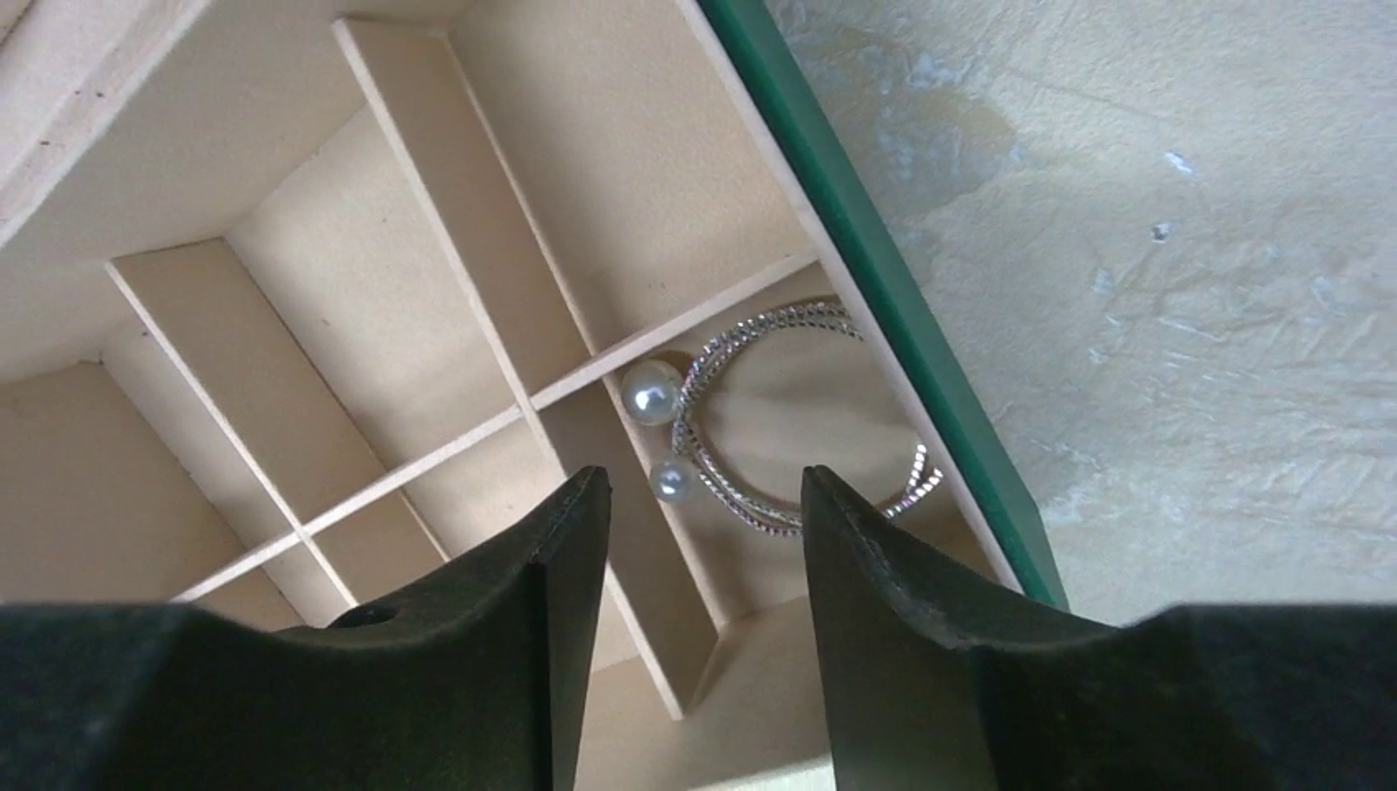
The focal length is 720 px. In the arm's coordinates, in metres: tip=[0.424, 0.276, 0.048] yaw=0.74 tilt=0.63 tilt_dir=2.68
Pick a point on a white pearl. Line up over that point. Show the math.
White pearl: pixel (653, 383)
Spot straight below the gripper: (734, 435)
Error right in the image ~ -0.018 m
Error up in the image ~ 0.013 m
Image right, in the arm's axes = (cos(yaw), sin(yaw)) = (cos(0.74), sin(0.74)) = (0.738, 0.674)
Image up, in the arm's axes = (-sin(yaw), cos(yaw)) = (-0.674, 0.738)
Move = error right * image right + error up * image up = -0.018 * (0.738, 0.674) + 0.013 * (-0.674, 0.738) = (-0.022, -0.003) m
Goal = tip + move = (0.424, 0.276) + (-0.022, -0.003) = (0.402, 0.273) m
Distance to move = sqrt((-0.022)**2 + (-0.003)**2) = 0.022 m
Lined up before moving (within 0.02 m)? 0.022 >= 0.02, so no
